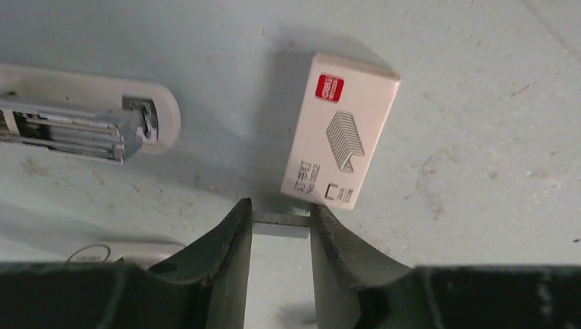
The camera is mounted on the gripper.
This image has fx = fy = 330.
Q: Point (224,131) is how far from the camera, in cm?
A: Close to 13.9 cm.
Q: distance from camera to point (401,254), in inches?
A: The depth is 6.4 in.
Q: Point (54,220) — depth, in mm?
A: About 173 mm from the camera.
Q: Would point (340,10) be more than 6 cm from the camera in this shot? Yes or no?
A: yes
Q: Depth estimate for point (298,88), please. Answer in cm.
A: It's roughly 12.8 cm from the lens.
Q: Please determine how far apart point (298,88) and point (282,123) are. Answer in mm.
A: About 16 mm apart.
